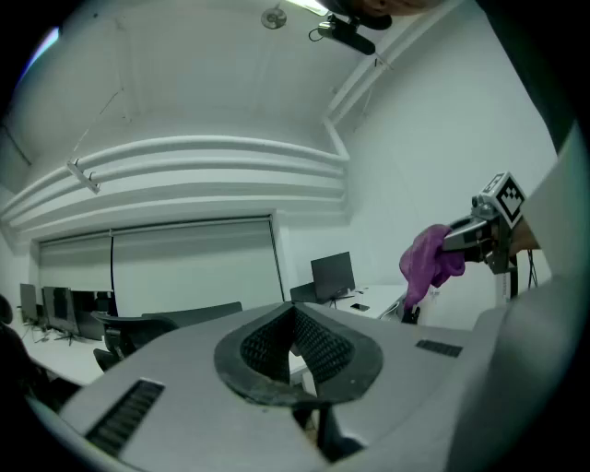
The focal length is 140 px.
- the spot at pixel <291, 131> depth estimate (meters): 1.82
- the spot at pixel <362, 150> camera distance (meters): 1.59
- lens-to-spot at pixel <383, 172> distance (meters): 1.39
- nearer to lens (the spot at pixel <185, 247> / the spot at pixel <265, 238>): spot at pixel <185, 247>
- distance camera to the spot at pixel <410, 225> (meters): 1.18
